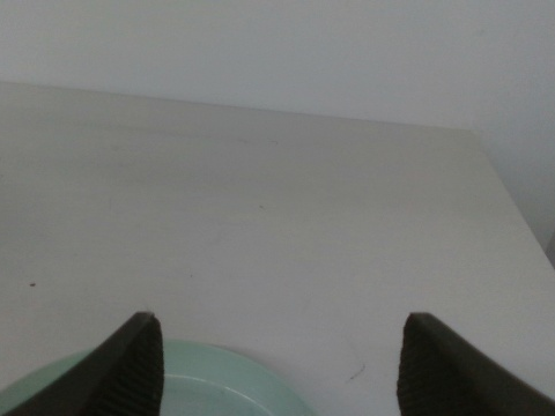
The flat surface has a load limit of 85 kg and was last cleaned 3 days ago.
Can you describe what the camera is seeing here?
The view shows a plain, pale surface with a few small dark marks, meeting a plain wall at the back. Part of a rounded, pale green object shows at the bottom edge. Two dark gripper fingers reach in from below, and the lighting is dim.
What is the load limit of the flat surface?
The flat surface has a load limit of 85 kg.
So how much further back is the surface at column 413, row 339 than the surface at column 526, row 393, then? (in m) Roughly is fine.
0.03 meters.
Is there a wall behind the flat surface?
Yes, a plain one.
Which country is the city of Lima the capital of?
Lima is the capital of Peru.
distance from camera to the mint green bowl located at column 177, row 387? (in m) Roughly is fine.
0.28 meters.
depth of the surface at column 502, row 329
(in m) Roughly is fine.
0.35 meters.
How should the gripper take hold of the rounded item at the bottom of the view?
Gently, by its rim.
